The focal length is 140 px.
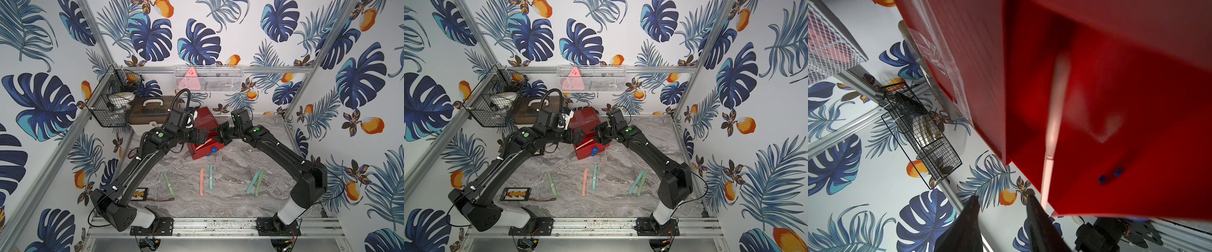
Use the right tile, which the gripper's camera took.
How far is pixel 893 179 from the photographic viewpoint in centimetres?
56.6

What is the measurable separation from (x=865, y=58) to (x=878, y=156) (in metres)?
0.460

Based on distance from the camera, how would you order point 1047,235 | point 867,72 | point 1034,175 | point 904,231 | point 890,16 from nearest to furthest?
point 1047,235 → point 1034,175 → point 890,16 → point 867,72 → point 904,231

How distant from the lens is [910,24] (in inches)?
8.13

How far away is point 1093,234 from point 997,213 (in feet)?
1.235

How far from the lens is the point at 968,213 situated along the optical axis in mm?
74

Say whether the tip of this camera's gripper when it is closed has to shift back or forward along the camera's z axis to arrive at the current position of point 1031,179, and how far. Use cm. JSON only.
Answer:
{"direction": "forward", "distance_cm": 9.2}

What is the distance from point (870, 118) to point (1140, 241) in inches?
39.61

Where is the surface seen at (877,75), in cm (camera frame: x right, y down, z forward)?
(-42.4, -15.1, 47.4)

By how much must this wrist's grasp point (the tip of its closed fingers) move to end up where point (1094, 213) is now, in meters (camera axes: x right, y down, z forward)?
(0.078, 0.022, 0.027)

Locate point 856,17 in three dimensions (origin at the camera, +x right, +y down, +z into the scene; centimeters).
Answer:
(-34.0, -22.8, 32.4)

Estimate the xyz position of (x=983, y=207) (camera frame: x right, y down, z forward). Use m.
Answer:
(-0.091, 0.346, 0.623)

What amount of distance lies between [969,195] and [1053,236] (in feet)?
2.087

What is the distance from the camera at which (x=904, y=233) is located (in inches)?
21.01

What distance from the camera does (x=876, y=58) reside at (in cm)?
43.0

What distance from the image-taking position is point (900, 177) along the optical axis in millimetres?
573

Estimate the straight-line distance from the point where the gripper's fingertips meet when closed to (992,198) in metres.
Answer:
0.610

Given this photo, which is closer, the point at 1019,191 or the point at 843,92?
the point at 843,92

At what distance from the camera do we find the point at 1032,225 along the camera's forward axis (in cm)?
7.5

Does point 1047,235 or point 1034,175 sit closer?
point 1047,235

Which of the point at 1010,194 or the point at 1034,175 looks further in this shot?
the point at 1010,194

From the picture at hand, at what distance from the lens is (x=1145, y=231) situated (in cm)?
35.8

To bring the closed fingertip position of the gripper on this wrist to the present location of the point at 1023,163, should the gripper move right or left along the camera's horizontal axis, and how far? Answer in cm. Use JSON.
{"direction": "right", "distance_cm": 2.7}

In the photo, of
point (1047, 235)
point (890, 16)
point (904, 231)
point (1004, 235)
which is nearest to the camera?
point (1047, 235)

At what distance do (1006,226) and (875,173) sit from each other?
576 mm

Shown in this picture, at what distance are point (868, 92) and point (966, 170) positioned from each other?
44.2 cm

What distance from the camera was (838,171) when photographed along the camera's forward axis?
53.4 cm
